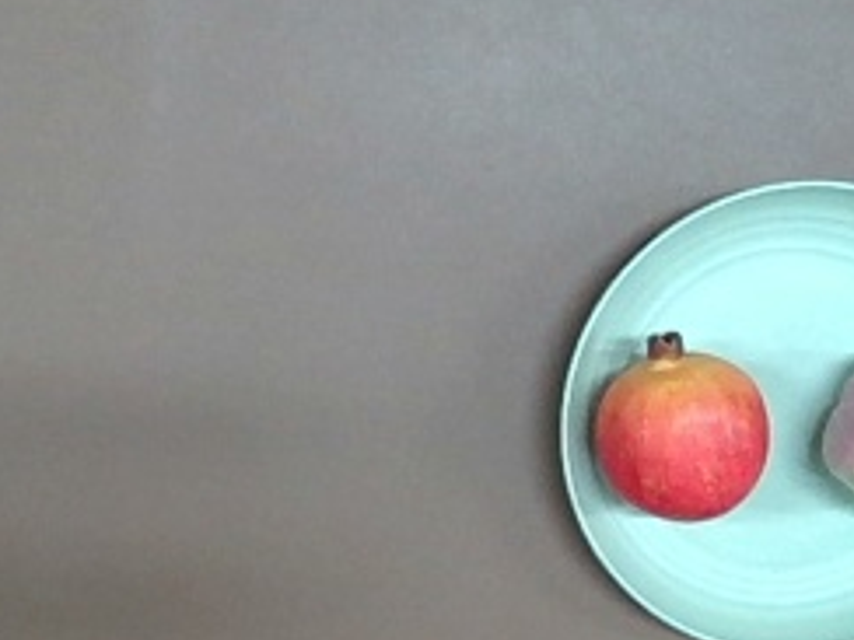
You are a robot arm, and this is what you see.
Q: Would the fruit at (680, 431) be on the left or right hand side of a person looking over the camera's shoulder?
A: right
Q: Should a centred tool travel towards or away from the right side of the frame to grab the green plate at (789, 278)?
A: towards
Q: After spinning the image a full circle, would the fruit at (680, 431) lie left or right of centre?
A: right
